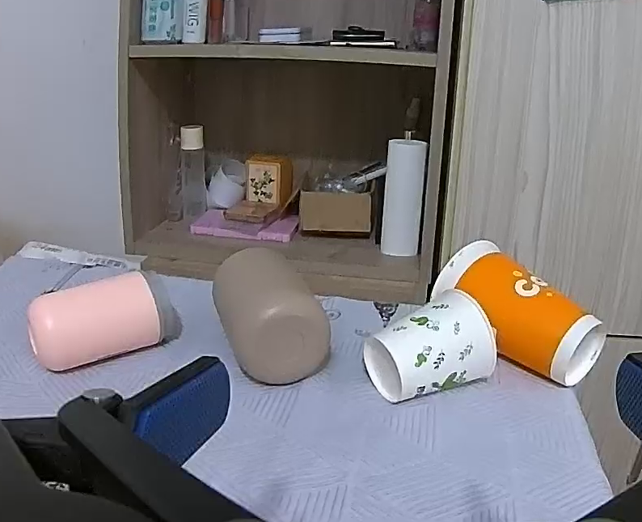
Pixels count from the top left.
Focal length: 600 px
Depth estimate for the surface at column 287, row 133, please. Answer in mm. 1118 mm
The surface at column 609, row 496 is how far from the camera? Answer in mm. 329 mm
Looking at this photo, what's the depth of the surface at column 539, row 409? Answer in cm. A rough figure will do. 42 cm
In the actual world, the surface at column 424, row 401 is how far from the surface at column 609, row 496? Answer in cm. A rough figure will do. 15 cm
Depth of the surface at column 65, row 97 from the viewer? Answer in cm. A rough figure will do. 126 cm
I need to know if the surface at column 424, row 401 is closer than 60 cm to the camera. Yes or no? yes
